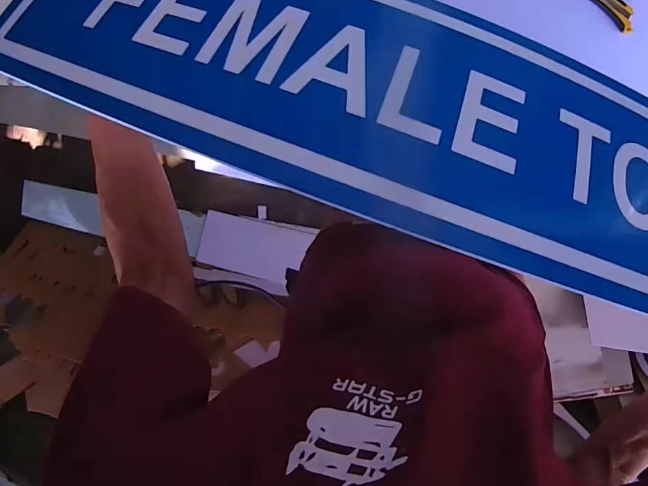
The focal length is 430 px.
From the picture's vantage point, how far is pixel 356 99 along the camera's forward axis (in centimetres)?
27.9

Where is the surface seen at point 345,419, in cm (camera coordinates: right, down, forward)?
(1.2, 11.0, 25.3)

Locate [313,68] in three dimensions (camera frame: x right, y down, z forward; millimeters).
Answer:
(-8, -120, 281)

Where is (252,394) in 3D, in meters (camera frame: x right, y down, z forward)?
(-0.048, 0.102, 0.274)

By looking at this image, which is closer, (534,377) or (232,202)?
(534,377)

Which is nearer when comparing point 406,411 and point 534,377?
point 406,411

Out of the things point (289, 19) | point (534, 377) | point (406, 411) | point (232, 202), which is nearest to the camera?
point (406, 411)

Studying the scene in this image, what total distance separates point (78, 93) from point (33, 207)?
5.593 ft

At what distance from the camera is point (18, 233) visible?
155.7 cm

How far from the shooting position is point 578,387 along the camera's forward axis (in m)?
1.121

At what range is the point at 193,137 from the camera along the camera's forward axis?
265 millimetres

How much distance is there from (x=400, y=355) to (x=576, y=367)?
115.8 centimetres

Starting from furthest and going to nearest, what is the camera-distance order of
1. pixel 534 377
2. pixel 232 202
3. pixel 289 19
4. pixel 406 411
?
pixel 232 202 → pixel 534 377 → pixel 289 19 → pixel 406 411

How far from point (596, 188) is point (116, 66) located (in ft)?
1.202

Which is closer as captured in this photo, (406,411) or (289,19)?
(406,411)

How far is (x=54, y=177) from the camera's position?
1.566 metres

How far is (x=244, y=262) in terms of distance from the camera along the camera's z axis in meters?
1.441

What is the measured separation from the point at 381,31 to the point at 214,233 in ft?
4.078

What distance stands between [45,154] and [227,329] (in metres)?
1.095

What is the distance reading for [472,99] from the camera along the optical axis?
284 millimetres

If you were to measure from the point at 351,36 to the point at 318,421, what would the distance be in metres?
0.266

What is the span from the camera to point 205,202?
4.676ft

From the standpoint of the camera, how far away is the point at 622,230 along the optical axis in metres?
0.262
